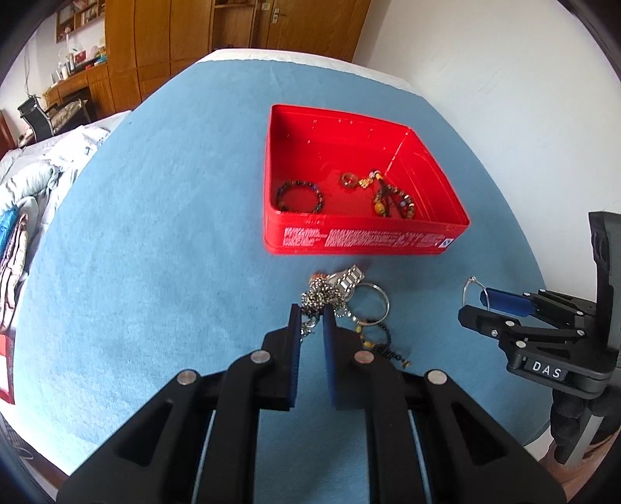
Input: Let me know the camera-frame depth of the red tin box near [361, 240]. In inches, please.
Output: About 9.7 inches.
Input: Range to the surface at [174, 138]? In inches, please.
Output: About 12.9 inches.
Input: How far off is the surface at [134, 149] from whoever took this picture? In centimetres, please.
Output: About 30.2 centimetres.
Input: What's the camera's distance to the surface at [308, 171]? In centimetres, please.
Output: About 33.2 centimetres.
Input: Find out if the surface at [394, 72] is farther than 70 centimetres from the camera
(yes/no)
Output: Yes.
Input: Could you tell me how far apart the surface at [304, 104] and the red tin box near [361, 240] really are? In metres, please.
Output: About 0.390 metres.
